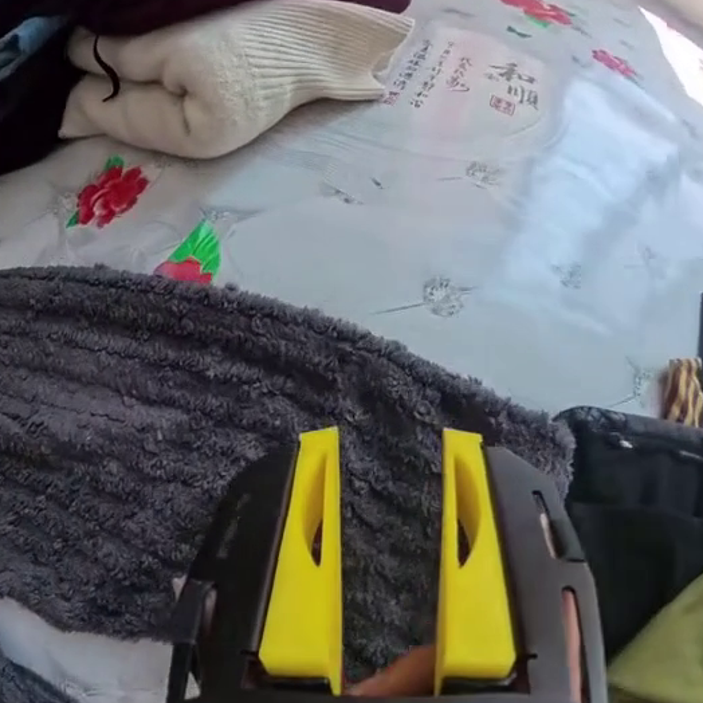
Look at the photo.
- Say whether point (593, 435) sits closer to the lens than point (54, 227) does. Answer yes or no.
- yes
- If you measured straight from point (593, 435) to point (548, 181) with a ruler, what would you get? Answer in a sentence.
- Measured point to point, point (593, 435) and point (548, 181) are 10.4 inches apart.
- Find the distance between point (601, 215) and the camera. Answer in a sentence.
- Measured from the camera, point (601, 215) is 13.5 inches away.
